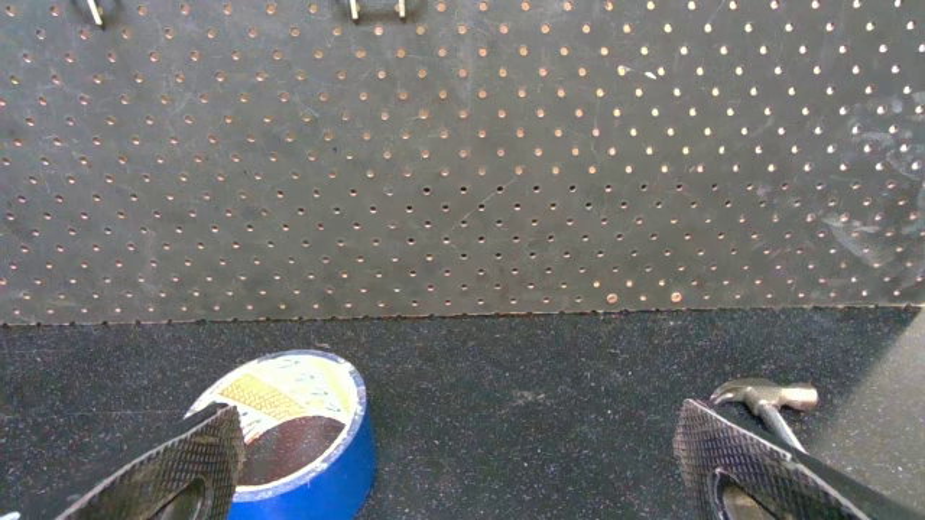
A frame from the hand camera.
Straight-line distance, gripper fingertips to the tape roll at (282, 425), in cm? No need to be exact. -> 23 centimeters
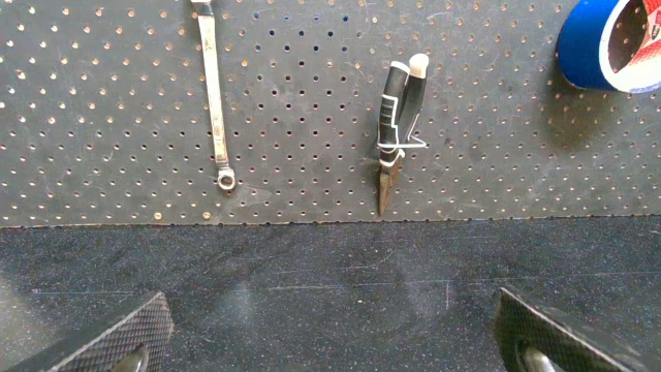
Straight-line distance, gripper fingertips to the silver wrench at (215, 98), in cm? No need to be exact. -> 27 centimeters
